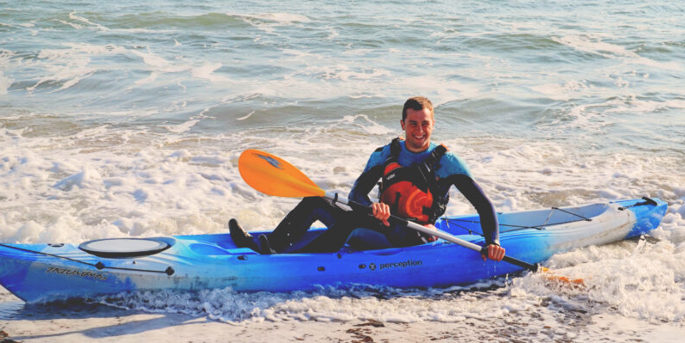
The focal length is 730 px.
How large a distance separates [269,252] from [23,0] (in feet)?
44.9

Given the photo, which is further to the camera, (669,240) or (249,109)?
(249,109)

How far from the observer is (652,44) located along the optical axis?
11.6 metres

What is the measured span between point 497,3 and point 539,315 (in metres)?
12.3

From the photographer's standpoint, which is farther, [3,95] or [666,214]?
[3,95]

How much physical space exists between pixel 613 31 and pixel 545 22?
3.85ft

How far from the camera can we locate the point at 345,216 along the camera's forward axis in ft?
13.2

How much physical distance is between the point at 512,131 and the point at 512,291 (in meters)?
4.12

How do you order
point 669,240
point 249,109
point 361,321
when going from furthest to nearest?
point 249,109, point 669,240, point 361,321

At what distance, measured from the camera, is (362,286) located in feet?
13.2

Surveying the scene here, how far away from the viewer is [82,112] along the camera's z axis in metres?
8.51

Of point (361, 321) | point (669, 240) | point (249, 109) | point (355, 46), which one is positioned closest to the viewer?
point (361, 321)

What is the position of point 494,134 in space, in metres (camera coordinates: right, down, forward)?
(1.62, -0.39, 7.81)

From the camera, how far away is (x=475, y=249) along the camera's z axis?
402cm

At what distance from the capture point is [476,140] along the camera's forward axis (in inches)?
301

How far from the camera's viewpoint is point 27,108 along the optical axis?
8577 mm

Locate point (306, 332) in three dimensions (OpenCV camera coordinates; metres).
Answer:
(-0.18, 0.77, 3.49)

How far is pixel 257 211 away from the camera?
5658 mm

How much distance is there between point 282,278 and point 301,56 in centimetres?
750

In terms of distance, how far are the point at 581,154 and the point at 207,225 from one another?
3811 mm

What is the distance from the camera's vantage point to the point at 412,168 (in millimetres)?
3994

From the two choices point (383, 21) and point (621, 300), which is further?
point (383, 21)

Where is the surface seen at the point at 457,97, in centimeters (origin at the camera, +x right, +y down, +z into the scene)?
(142, -91, 900)
